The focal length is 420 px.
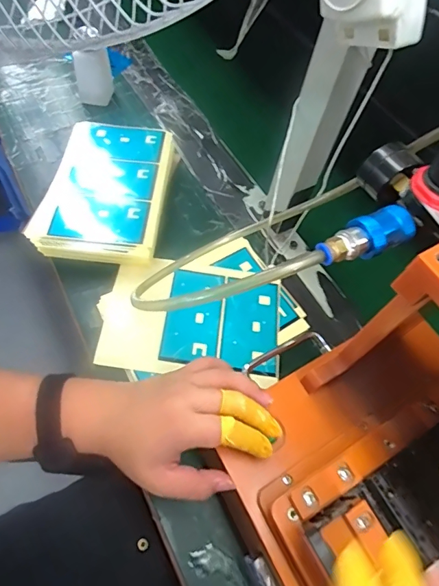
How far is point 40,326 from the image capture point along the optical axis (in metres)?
1.585

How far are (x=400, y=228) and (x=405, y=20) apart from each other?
160 millimetres

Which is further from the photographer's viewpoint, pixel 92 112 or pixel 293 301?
pixel 92 112

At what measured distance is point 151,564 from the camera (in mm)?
493

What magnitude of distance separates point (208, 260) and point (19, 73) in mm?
567

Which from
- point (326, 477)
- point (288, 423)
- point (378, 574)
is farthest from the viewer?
point (288, 423)

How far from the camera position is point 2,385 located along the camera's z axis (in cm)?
40.3

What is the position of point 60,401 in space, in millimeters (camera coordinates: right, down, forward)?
(-144, 95, 396)

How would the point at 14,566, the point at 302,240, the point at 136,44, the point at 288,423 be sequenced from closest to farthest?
the point at 288,423 < the point at 14,566 < the point at 302,240 < the point at 136,44

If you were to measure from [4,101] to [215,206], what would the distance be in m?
0.454

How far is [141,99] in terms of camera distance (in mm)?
759

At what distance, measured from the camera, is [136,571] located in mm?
492

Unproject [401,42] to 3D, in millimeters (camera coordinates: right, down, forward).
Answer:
(138, -190, 300)

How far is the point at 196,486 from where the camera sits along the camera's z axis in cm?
37.0

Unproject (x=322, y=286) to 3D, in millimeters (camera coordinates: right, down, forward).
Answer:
(147, -14, 621)

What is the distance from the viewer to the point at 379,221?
270 millimetres

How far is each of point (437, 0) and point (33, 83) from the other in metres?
0.702

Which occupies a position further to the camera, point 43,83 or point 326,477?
point 43,83

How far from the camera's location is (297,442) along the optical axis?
0.406 m

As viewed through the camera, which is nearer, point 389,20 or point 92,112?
point 389,20

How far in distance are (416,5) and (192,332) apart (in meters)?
0.414

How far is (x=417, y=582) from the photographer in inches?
8.98

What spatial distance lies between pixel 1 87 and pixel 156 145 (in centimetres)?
36.5
